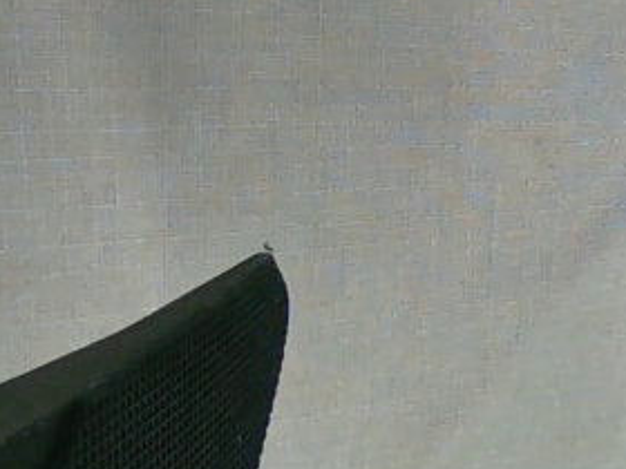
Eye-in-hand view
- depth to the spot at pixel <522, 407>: 28.4 cm
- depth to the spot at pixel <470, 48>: 24.4 cm
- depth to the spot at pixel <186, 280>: 23.9 cm
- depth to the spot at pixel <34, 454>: 9.0 cm
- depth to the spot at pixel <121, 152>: 22.6 cm
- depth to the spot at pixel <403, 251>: 25.5 cm
